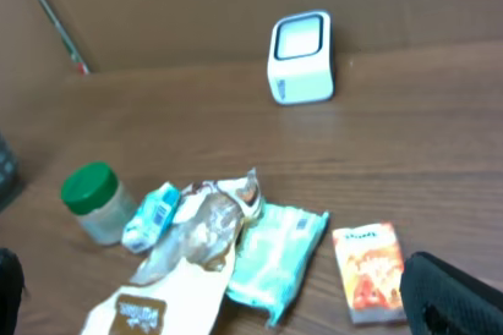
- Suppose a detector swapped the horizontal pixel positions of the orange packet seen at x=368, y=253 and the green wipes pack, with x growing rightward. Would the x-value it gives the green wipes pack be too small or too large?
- Too large.
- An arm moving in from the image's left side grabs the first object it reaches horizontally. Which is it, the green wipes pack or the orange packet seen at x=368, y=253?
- The green wipes pack.
